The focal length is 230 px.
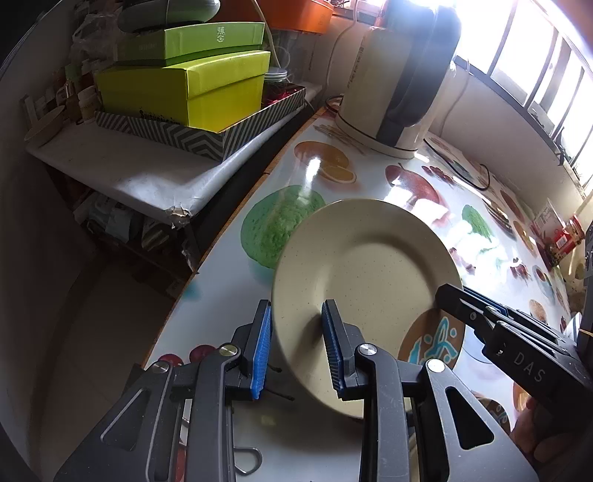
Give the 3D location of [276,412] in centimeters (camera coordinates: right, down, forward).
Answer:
(-1.1, 9.8, 10.9)

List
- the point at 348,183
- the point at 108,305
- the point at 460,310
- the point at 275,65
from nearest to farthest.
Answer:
1. the point at 460,310
2. the point at 348,183
3. the point at 275,65
4. the point at 108,305

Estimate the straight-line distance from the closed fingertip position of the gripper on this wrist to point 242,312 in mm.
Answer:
35

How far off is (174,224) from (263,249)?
0.282 feet

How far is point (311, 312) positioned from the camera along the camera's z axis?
119 millimetres

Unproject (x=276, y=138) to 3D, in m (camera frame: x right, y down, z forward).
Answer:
(-0.026, -0.155, 0.297)

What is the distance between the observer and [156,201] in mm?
178

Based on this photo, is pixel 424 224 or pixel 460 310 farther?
pixel 424 224

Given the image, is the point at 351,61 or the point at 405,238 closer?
the point at 405,238

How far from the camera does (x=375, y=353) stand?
0.073 meters

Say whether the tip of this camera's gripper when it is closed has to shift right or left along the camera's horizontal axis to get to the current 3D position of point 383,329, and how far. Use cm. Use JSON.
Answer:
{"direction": "right", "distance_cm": 5.6}

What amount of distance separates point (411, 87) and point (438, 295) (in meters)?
0.194

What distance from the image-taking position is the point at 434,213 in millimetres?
234

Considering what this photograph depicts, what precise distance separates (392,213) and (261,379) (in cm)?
13.7

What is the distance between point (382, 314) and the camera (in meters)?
0.133

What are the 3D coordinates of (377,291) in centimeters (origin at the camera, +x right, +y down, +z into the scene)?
(5.4, 2.9, 13.9)

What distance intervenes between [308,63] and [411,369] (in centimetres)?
60.7

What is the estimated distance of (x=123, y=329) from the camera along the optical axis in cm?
58.4

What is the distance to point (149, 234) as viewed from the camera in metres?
0.404

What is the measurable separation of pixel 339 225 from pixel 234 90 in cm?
21.8

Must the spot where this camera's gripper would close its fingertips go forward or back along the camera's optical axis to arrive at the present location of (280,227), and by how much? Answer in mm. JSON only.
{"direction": "forward", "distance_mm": 49}

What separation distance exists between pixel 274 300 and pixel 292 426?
0.081 metres

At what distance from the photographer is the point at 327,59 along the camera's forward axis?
0.391m

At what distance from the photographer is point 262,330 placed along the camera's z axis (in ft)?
0.307

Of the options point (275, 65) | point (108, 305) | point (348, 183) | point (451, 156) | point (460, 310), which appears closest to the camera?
point (460, 310)

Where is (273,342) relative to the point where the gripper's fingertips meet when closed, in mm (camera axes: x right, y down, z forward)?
(-13, 24, 3)

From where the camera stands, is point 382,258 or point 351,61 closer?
point 382,258
